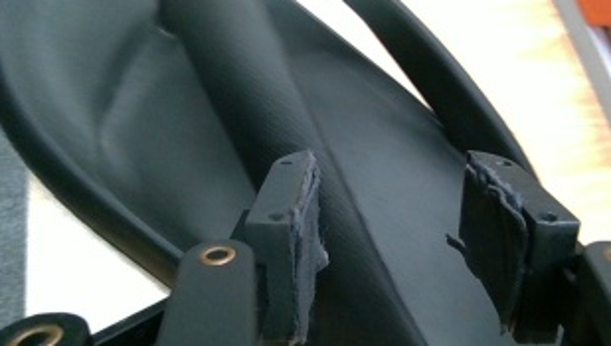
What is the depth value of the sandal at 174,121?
16.7 cm or so.
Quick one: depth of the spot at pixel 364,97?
Somewhere near 19.3 cm.
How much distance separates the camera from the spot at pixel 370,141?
18.5 cm.
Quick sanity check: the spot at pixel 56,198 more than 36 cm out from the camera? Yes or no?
No
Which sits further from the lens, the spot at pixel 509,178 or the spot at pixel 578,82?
The spot at pixel 578,82 is farther.
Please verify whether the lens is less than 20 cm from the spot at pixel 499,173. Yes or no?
Yes
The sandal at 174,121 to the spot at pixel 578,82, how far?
About 21.5 cm.
